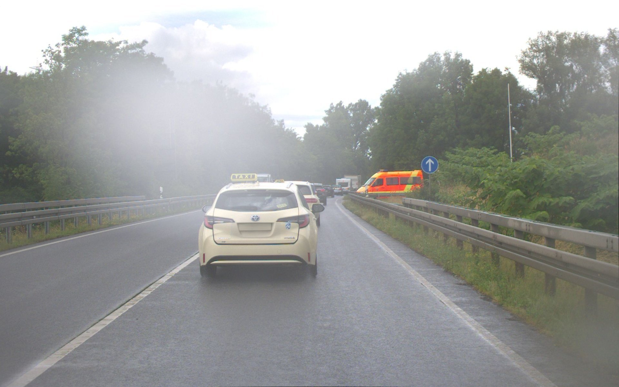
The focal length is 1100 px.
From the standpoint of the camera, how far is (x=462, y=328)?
11.2 metres

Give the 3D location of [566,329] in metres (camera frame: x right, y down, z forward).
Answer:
(2.51, 1.34, 10.68)

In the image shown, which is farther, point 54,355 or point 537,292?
point 537,292

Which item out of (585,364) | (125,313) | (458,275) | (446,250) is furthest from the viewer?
(446,250)

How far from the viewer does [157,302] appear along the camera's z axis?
13.5 metres

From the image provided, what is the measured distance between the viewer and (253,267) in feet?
50.8

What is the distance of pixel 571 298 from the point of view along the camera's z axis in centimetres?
1358

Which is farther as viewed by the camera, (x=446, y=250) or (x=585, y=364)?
(x=446, y=250)

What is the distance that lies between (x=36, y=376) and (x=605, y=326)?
18.6ft

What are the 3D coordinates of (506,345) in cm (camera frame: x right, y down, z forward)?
(181, 140, 1003)

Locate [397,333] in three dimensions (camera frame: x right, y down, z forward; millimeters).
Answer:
(883, 1398, 10764)

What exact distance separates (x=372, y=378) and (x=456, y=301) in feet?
18.0

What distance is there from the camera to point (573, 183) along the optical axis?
2677 centimetres

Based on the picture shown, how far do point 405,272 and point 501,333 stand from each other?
22.2 ft

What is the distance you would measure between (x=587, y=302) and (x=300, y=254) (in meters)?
4.03

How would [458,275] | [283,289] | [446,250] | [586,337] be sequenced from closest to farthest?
[586,337] < [283,289] < [458,275] < [446,250]

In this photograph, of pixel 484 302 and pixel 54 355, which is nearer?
pixel 54 355

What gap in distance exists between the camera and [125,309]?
12665 mm

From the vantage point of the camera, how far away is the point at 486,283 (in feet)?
50.2

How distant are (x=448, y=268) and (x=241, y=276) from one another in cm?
416

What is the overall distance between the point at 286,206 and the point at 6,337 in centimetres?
586

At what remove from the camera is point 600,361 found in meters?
9.01

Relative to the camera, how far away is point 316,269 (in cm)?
1568
